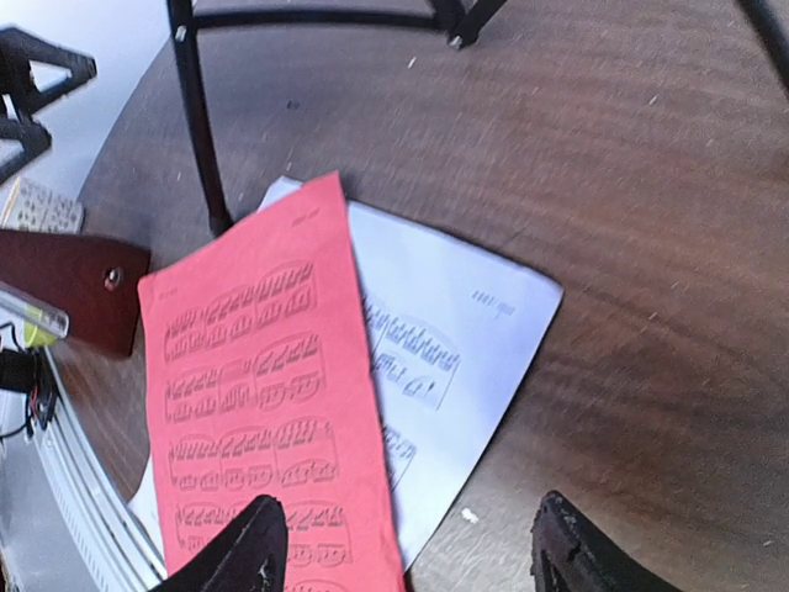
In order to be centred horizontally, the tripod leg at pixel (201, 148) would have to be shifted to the right.
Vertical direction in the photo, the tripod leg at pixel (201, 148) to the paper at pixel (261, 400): down.
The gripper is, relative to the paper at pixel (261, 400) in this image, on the right.
